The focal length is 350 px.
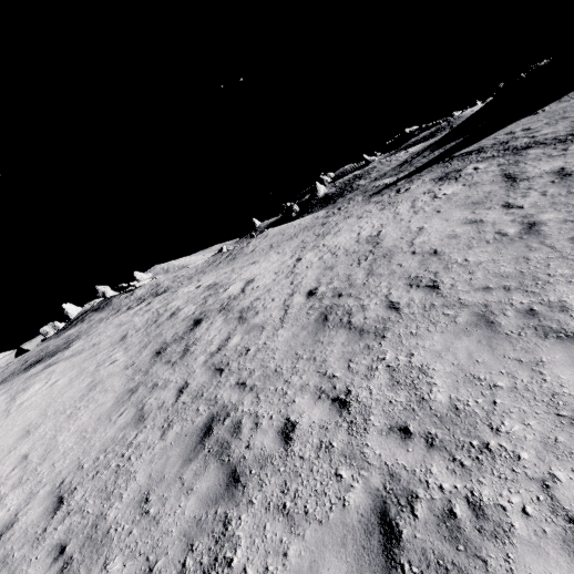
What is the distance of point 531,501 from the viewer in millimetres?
3730

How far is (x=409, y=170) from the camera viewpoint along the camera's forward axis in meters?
32.2

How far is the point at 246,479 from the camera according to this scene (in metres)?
5.65

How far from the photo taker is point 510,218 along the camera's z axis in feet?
34.1

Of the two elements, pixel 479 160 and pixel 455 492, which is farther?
pixel 479 160

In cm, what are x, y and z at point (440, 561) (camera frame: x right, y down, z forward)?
(153, 274, 361)

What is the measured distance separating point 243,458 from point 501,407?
4078mm

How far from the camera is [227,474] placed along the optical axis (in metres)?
5.91

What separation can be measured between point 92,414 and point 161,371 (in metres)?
2.06

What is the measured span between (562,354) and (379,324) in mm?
3564

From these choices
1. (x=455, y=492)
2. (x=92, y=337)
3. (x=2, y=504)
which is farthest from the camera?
(x=92, y=337)

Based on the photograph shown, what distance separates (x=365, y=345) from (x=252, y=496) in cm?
374

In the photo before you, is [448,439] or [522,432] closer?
[522,432]

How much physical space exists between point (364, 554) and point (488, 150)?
2357 centimetres

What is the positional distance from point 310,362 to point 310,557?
4095 millimetres

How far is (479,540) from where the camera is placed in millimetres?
3628

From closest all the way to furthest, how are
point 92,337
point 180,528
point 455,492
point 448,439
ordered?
point 455,492
point 448,439
point 180,528
point 92,337

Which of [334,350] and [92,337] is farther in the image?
[92,337]

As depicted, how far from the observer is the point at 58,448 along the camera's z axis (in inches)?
352

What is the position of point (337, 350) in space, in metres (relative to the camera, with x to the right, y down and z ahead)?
(1.13, 1.42, 7.98)

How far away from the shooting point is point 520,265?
7.88m

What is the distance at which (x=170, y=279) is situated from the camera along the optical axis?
3757 cm

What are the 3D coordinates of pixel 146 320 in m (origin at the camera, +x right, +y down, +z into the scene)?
(-7.19, 1.71, 18.27)
